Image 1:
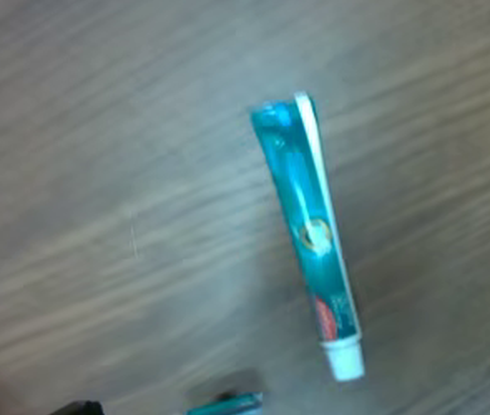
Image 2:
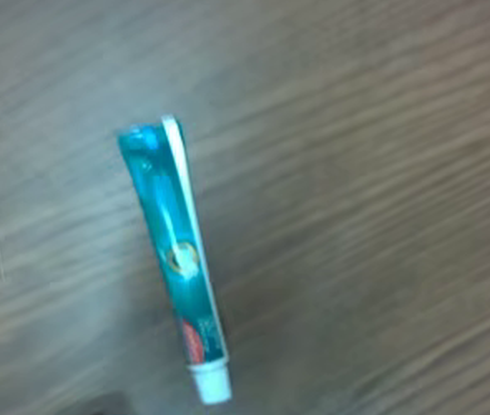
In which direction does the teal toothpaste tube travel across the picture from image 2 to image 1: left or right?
right
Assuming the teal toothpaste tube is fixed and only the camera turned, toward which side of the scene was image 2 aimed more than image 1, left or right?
right
